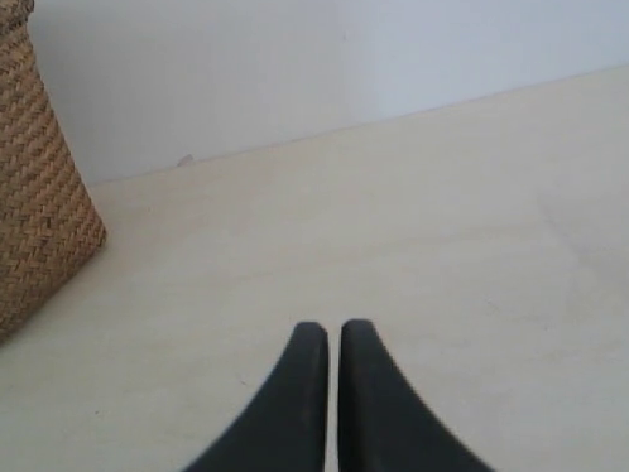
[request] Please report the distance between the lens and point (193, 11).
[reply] ~0.630 metres
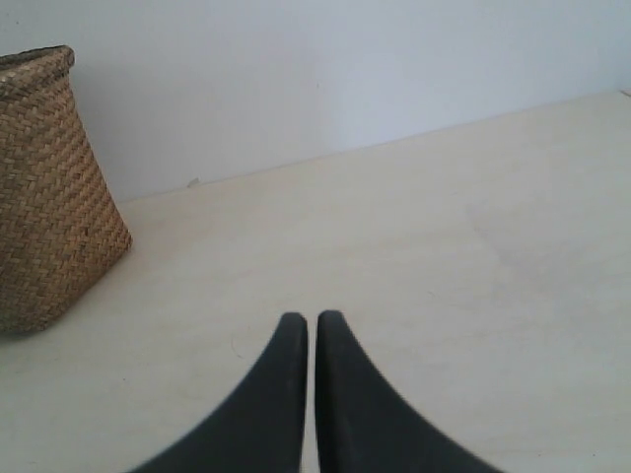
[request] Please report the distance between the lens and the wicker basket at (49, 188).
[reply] ~0.474 metres
